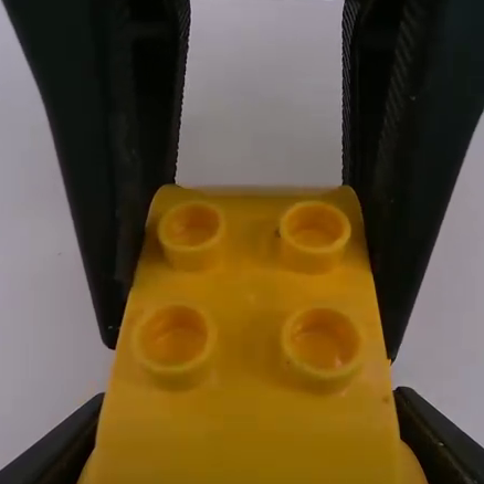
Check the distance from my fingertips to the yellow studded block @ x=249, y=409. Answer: 44 millimetres
